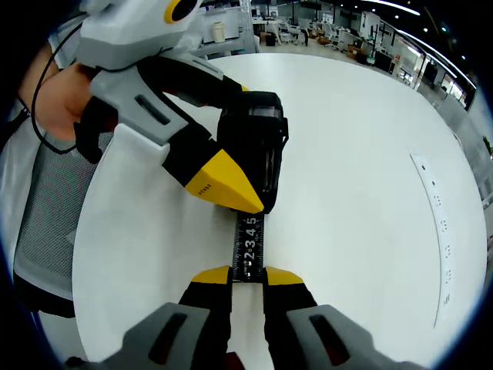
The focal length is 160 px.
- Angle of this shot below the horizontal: 60 degrees
